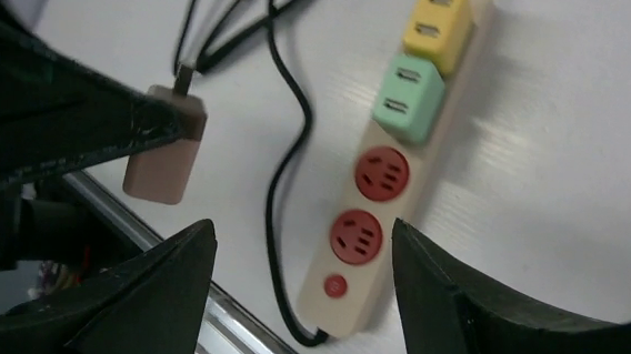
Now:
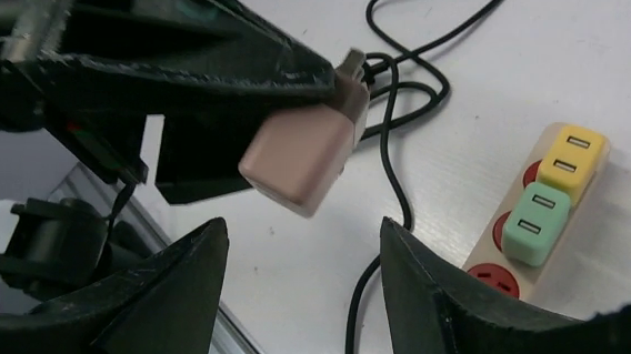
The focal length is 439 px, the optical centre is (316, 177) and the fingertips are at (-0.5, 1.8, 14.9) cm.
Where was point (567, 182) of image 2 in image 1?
[430, 48]
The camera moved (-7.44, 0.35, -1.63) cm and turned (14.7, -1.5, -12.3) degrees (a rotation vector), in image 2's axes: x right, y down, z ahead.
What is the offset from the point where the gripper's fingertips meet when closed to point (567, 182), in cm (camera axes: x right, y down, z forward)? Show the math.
Same point in image 1: (430, 48)
Lens distortion: small
With the camera's turn undone = (430, 48) rotated by (-14.7, 1.5, 12.3) degrees = (451, 190)
Shift in x = 451 − 567 = -116 px
Pixels from centre = 451 − 316 = 135 px
Depth = (focal length × move right − pixels from centre × move ahead) / shift = (439 × (-7.44) − 135 × (-1.63)) / (-116) = (-3266.16 − (-220.05)) / (-116) = -3046.11 / (-116) = 26.3 cm
Right of the camera ≈ 15.2 cm
Down from the camera ≈ 0.3 cm
Offset = (right, down, depth) − fingertips = (15.2, 0.3, 26.3) − (-0.5, 1.8, 14.9) = (15.7, -1.5, 11.4) cm
Between the fingers? no
